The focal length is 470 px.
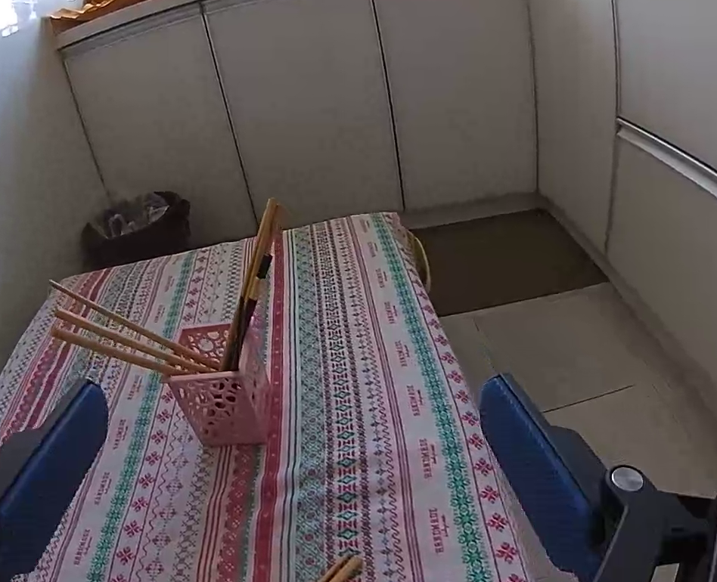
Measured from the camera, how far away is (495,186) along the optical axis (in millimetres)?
1255

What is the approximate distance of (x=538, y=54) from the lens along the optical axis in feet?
3.32

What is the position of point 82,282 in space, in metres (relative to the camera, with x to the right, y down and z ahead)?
(-0.472, -0.008, 0.702)

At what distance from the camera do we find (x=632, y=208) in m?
0.80

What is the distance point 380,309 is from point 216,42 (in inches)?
31.60

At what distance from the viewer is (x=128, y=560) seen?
1.039ft

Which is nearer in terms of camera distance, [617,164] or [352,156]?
[617,164]

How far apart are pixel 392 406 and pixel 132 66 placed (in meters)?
1.02

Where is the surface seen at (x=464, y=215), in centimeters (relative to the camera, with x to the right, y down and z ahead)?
(30.7, -21.3, 130.1)

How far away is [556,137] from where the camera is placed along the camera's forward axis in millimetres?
1066

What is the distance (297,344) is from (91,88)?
937mm

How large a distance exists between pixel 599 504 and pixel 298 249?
2.148ft

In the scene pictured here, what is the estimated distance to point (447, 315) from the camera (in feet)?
3.37

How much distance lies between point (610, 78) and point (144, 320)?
36.62 inches

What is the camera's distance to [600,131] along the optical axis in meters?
0.85

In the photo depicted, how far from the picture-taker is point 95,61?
92.6cm

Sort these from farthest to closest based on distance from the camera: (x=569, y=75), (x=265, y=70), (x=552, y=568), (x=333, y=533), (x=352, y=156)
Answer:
(x=352, y=156) > (x=265, y=70) > (x=569, y=75) > (x=552, y=568) > (x=333, y=533)

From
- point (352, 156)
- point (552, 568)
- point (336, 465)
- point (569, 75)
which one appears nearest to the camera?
point (336, 465)

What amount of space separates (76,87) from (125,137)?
19.9cm

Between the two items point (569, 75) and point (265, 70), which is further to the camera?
point (265, 70)

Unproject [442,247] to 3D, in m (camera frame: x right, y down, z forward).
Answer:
(0.229, -0.115, 1.245)

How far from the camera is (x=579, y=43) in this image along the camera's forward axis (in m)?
0.81

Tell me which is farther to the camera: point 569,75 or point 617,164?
point 569,75
